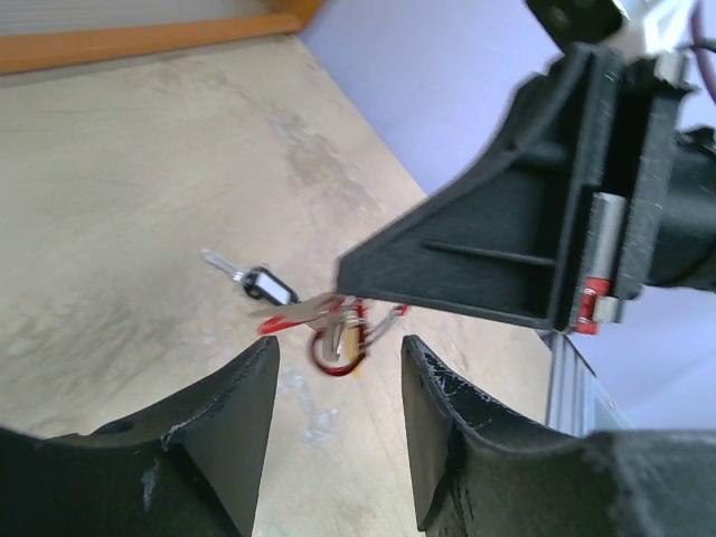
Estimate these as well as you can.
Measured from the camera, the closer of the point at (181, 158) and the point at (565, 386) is the point at (181, 158).
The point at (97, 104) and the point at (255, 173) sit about 12cm from each other.
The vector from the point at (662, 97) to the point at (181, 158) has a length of 30cm.
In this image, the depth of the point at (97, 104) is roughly 30cm.
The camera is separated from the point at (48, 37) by 27cm.
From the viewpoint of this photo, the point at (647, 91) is 14cm away.
